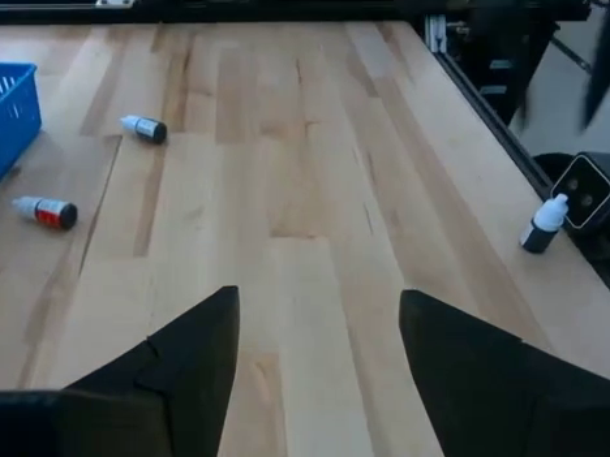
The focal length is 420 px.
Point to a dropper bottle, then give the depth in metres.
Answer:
[546,225], 0.301 metres

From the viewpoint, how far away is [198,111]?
42.8 cm

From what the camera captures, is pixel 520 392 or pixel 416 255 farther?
pixel 416 255

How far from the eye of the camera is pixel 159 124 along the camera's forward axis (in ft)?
1.24

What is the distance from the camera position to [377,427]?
0.22 meters

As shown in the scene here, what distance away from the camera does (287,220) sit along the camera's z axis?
32.6 centimetres

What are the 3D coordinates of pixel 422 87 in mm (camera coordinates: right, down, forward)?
(133, -160, 487)

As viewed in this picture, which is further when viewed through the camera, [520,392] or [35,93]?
[35,93]

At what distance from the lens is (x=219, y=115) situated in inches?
16.78

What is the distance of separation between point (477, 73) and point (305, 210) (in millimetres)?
509

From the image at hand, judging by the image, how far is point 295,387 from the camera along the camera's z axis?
236mm

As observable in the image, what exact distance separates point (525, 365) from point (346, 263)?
0.23 meters

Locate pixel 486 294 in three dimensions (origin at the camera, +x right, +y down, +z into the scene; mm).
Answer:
(122, 45, 289)

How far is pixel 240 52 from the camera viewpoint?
0.53 meters

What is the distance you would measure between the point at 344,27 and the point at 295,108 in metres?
0.23

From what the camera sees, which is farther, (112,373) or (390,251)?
(390,251)

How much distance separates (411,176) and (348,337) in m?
0.17

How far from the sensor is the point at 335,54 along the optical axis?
0.54m
